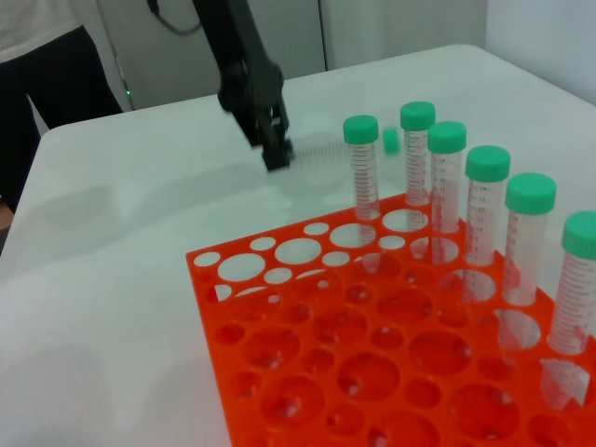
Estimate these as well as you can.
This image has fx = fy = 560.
The range from the camera to the spot at <168, 55> is 194.6 cm.
The spot at <394, 418> is at a depth of 25.2 cm.
The camera sees the spot at <100, 123> at a depth of 72.4 cm.
The spot at <63, 351> lies at roughly 38.8 cm from the camera.
